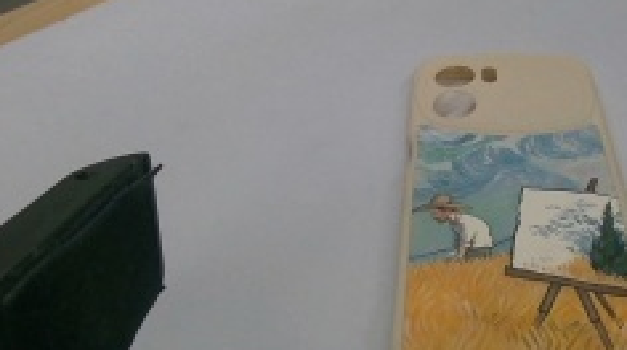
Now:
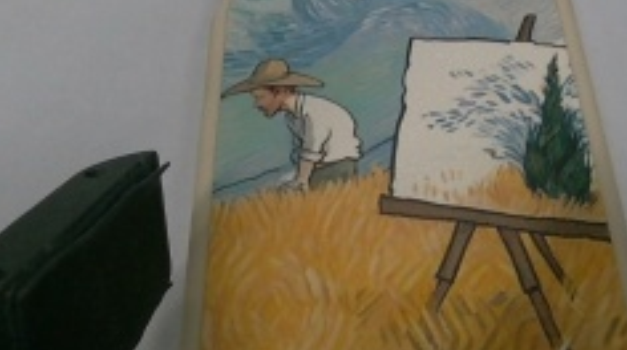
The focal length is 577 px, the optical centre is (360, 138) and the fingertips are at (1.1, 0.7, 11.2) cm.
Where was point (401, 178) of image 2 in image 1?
[517, 258]
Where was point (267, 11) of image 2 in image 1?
[437, 169]
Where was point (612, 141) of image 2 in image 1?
out of view
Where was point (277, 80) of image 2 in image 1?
[445, 204]
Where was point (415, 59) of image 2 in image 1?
[525, 198]
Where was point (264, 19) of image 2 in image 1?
[436, 173]
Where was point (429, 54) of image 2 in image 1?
[533, 196]
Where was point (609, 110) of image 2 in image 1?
out of view
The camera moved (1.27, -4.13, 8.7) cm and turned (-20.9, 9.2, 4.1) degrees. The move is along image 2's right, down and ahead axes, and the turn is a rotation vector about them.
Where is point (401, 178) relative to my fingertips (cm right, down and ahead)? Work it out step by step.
Same point in image 1: (517, 258)
Lens distortion: small
Without the rotation = (517, 258) rotated by (20.9, -9.2, -4.1) degrees = (420, 36)
Shift in y = 36 - 178 = -142 px
Pixels from centre = 36 - 138 = -102 px
Depth = (focal length · move down - pixels from centre · move ahead) / shift = (577 · (-4.13) - (-102) · 8.7) / (-142) = (-2383.01 - (-887.4)) / (-142) = -1495.61 / (-142) = 10.5 cm
Right of the camera = (x - centre x) · depth / focal length = (401 - 360) · 10.5 / 577 = 0.7 cm
Down from the camera = (y - centre y) · depth / focal length = (178 - 138) · 10.5 / 577 = 0.7 cm
From the fingertips = (right, down, depth) - fingertips = (0.7, 0.7, 10.5) - (1.1, 0.7, 11.2) = (-0.4, 0.0, -0.7) cm
If I closed now, would that point be between the fingertips? yes
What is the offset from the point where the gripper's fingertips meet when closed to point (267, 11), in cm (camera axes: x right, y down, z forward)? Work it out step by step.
Same point in image 1: (437, 169)
Lens distortion: small
Without the rotation = (437, 169) rotated by (20.9, -9.2, -4.1) degrees = (339, -50)
Shift in x = 339 - 267 = 72 px
Pixels from centre = 339 - 360 = -21 px
Depth = (focal length · move right - pixels from centre · move ahead) / shift = (577 · 1.27 - (-21) · 8.7) / 72 = (732.79 - (-182.7)) / 72 = 915.49 / 72 = 12.7 cm
Right of the camera = (x - centre x) · depth / focal length = (267 - 360) · 12.7 / 577 = -2.0 cm
Down from the camera = (y - centre y) · depth / focal length = (11 - 138) · 12.7 / 577 = -2.8 cm
From the fingertips = (right, down, depth) - fingertips = (-2.0, -2.8, 12.7) - (1.1, 0.7, 11.2) = (-3.1, -3.5, 1.5) cm
If I closed now, would that point be between the fingertips? no
